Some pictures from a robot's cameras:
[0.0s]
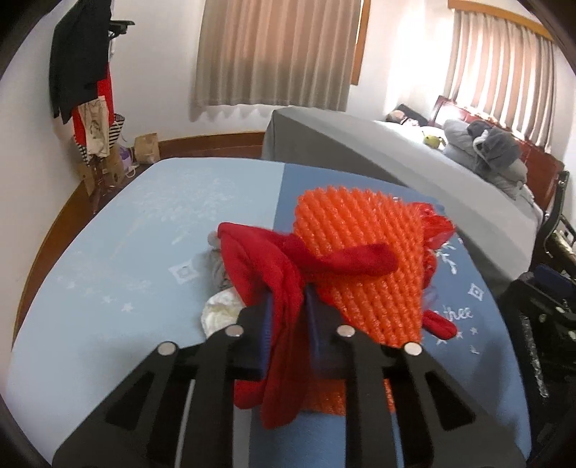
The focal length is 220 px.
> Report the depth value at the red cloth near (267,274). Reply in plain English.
The red cloth near (267,274) sits about 0.111 m away.
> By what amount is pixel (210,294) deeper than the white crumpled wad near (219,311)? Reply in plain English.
Around 0.044 m deeper.
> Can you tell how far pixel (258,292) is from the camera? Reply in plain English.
The depth is 0.109 m.
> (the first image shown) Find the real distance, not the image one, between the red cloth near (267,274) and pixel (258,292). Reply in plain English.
About 0.011 m apart.
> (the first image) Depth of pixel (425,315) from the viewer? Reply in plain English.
Looks like 0.172 m.
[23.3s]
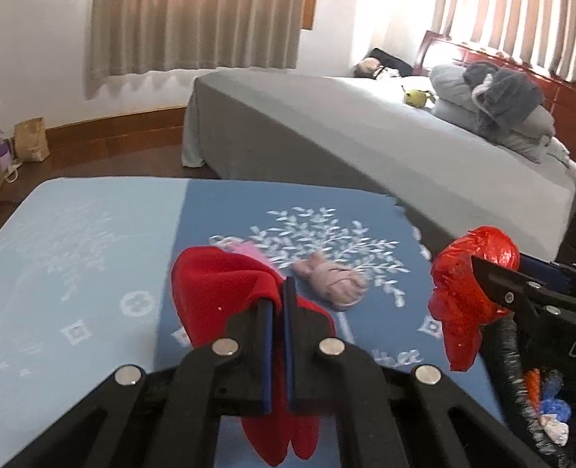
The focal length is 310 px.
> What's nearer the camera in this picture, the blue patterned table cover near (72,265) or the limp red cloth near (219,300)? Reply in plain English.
The limp red cloth.
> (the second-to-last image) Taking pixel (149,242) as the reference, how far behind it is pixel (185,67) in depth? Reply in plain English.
It's 1.044 m farther away.
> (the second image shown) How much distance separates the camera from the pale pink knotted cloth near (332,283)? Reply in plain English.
It's roughly 0.284 m from the lens.
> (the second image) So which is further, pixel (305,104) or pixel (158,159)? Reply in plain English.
The farther one is pixel (158,159).
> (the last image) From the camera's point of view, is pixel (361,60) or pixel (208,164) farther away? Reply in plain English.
Pixel (361,60), by depth.
